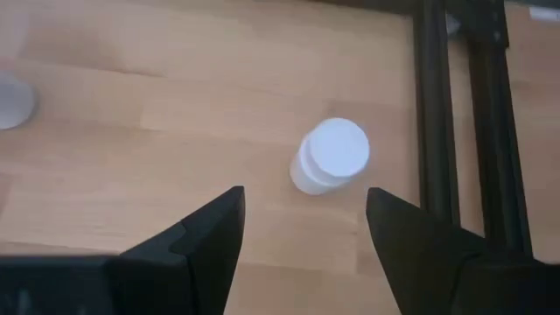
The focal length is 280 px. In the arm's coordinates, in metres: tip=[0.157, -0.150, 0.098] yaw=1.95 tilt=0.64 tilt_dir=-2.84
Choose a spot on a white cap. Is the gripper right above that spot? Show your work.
White cap: pixel (329, 162)
Going straight down, the gripper lands at: (284, 222)
Error right in the picture ≈ 0.020 m
Error up in the picture ≈ 0.030 m
Picture right, in the arm's axes = (cos(yaw), sin(yaw)) = (cos(1.95), sin(1.95)) = (-0.370, 0.929)
Picture up, in the arm's axes = (-sin(yaw), cos(yaw)) = (-0.929, -0.370)
Move = error right × picture right + error up × picture up = 0.020 × (-0.370, 0.929) + 0.030 × (-0.929, -0.370) = (-0.035, 0.007) m
Goal = tip + move = (0.157, -0.150) + (-0.035, 0.007) = (0.122, -0.143) m
Length of the move = √((-0.035)² + 0.007²) = 0.036 m
Lined up (within 0.02 m)? 0.036 ≥ 0.02, so no
